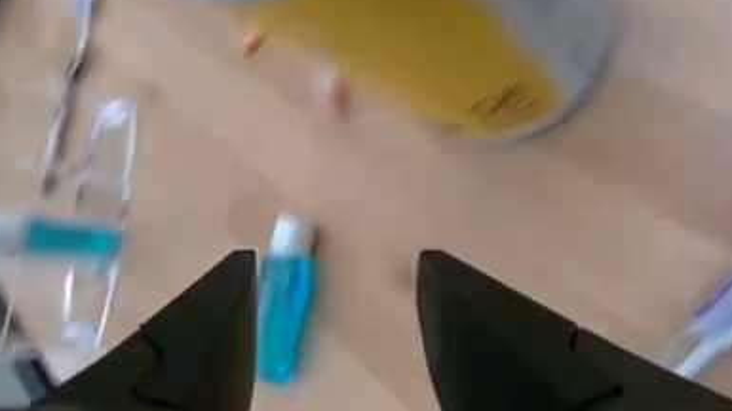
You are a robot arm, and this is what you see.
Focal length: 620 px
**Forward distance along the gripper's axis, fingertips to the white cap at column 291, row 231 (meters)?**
About 0.212 meters

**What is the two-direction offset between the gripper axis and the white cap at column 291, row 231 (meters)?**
Left by 0.008 meters, down by 0.094 meters

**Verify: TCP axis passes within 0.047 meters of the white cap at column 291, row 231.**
No

